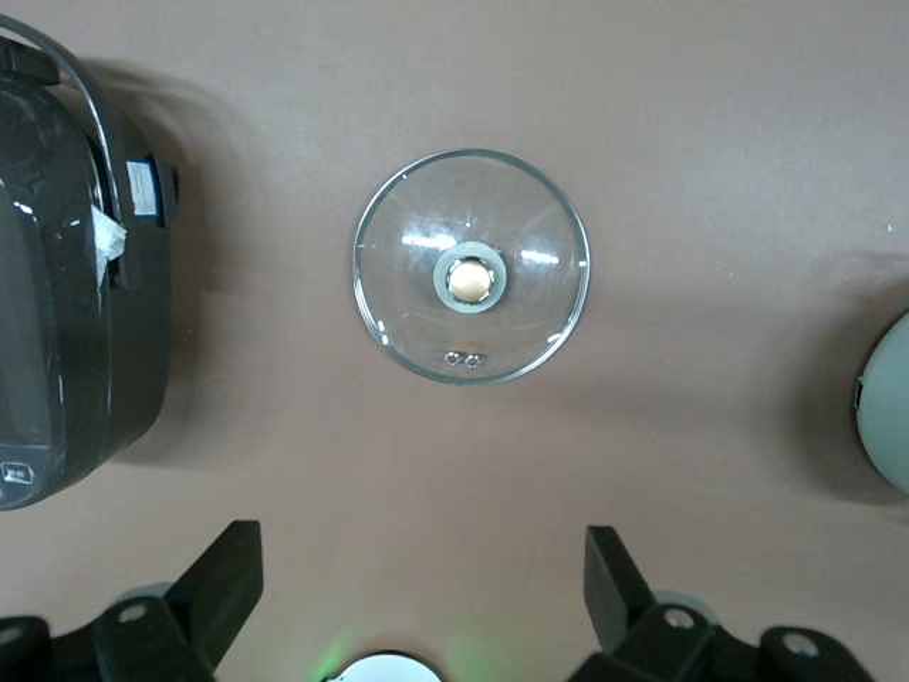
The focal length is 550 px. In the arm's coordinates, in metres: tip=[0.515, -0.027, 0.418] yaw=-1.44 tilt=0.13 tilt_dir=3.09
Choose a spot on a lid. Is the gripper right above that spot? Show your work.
Lid: at (472, 255)
Going straight down, the gripper lands at: (458, 322)
Gap right in the image ≈ 0.015 m
Gap up in the image ≈ 0.071 m
Image right, in the arm's axes = (cos(yaw), sin(yaw)) = (cos(-1.44), sin(-1.44)) = (0.130, -0.991)
Image up, in the arm's axes = (-sin(yaw), cos(yaw)) = (0.991, 0.130)
Move = gap right · image right + gap up · image up = 0.015 · (0.130, -0.991) + 0.071 · (0.991, 0.130) = (0.072, -0.006) m
Goal = tip + move = (0.515, -0.027) + (0.072, -0.006) = (0.587, -0.033) m
Distance to move = √(0.072² + (-0.006)²) = 0.072 m
Lined up (within 0.02 m)? 0.072 ≥ 0.02, so no
